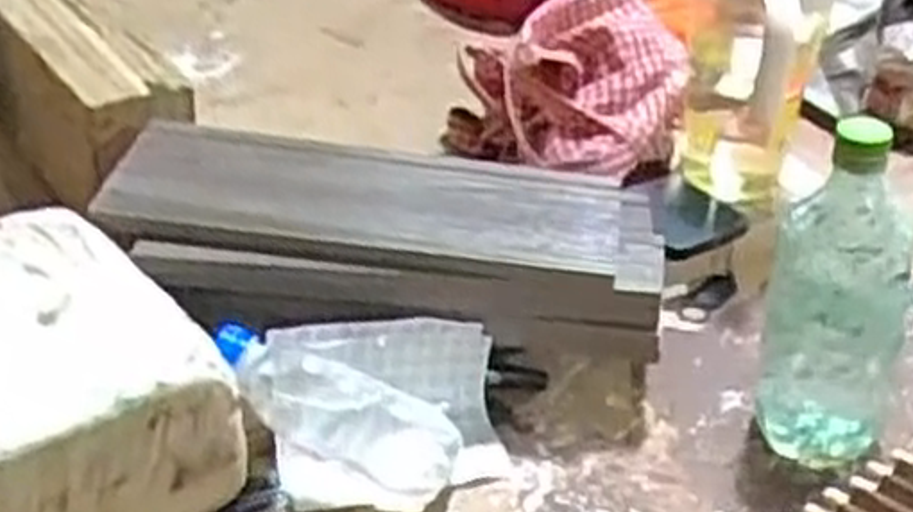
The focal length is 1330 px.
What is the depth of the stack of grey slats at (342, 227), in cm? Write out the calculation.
Endpoints: (87, 208), (660, 283)
Physical size ≈ 35.6 cm
Size in the image = √((660 - 87)² + (283 - 208)²) = 578 px
Distance = focal length · physical size / size in the image = 1330 · 35.6 / 578 = 81.9 cm
